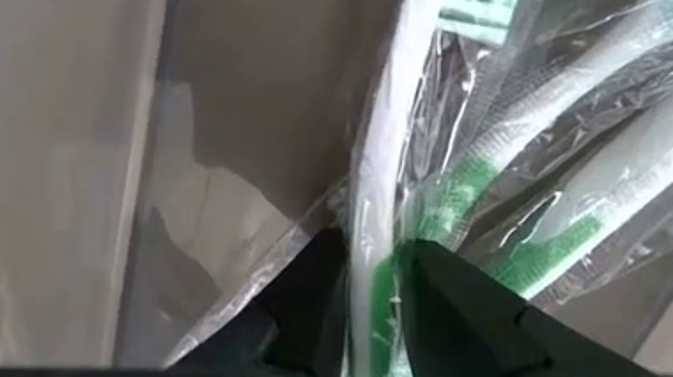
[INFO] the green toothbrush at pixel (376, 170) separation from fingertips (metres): 0.019
